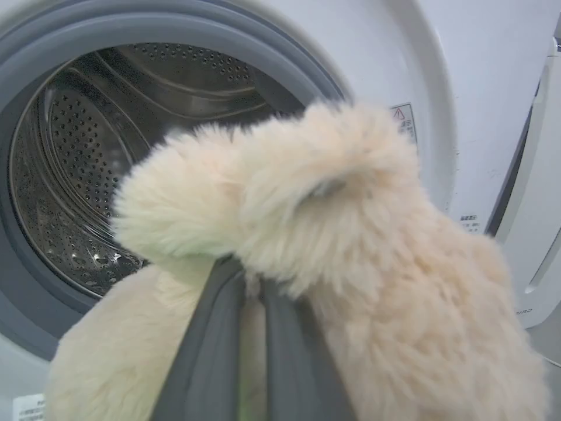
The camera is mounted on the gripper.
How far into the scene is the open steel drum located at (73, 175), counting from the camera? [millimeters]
518 millimeters.

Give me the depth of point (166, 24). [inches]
7 inches.

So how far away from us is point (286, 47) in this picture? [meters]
0.19 meters.

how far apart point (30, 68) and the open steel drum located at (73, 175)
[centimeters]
44 centimeters.

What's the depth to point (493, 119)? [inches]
10 inches.

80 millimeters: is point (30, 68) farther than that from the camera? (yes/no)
Yes.

